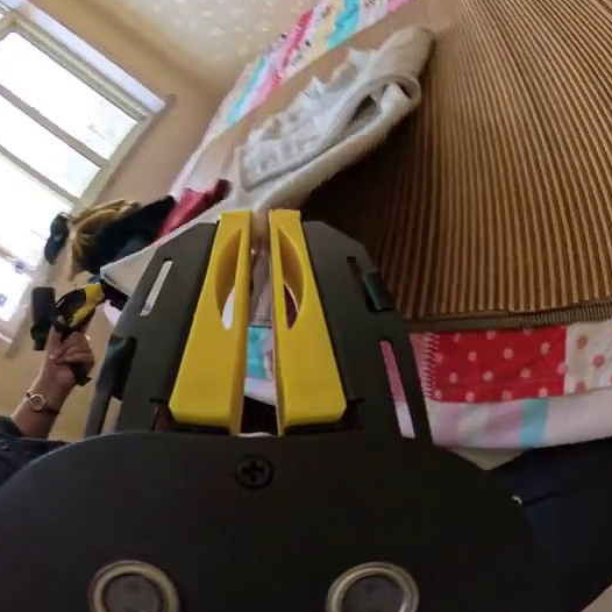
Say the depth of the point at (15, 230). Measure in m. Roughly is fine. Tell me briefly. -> The distance between the lens and the point at (15, 230) is 1.5 m.
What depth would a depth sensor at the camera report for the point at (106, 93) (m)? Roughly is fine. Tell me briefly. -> The z-distance from the camera to the point at (106, 93) is 1.8 m.
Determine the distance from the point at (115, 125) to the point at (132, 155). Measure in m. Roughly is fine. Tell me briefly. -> Measured in 3D, the distance from the point at (115, 125) to the point at (132, 155) is 0.4 m.
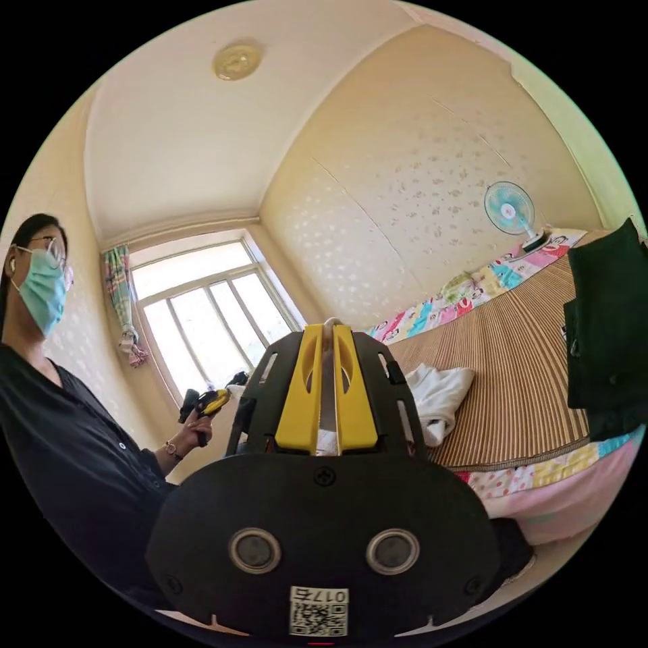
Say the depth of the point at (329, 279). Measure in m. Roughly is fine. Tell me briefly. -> The distance between the lens and the point at (329, 279) is 2.6 m.
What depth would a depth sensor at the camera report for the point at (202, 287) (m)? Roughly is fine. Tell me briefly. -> The z-distance from the camera to the point at (202, 287) is 2.3 m.
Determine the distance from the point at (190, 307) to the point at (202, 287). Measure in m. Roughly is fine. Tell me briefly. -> Measured in 3D, the distance from the point at (190, 307) to the point at (202, 287) is 0.4 m.
